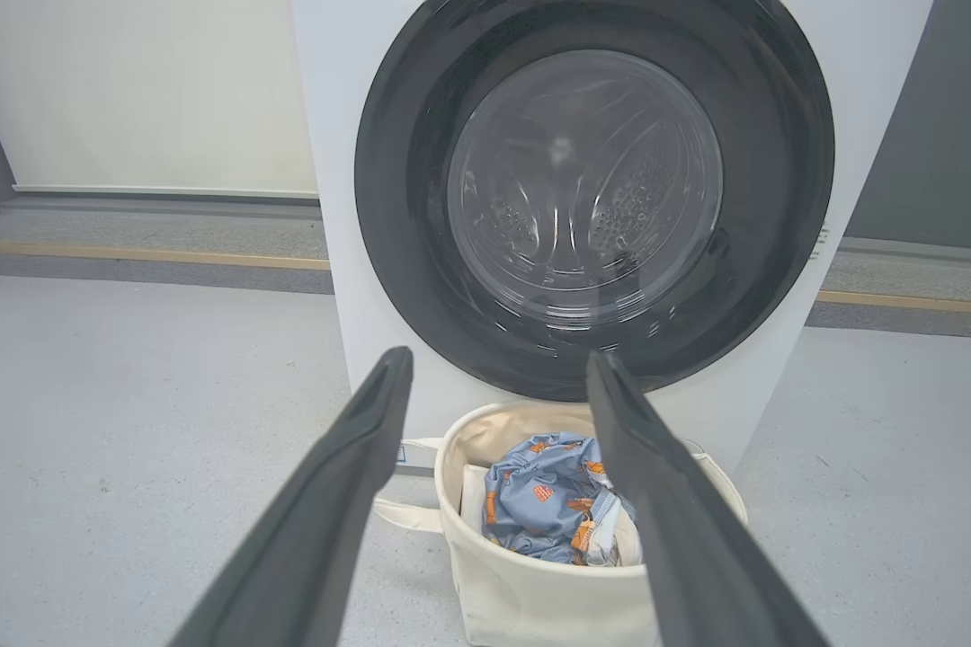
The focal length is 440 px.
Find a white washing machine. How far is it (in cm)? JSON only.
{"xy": [593, 155], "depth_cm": 47.7}
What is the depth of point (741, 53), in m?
0.38
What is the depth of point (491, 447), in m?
0.62
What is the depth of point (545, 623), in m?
0.48
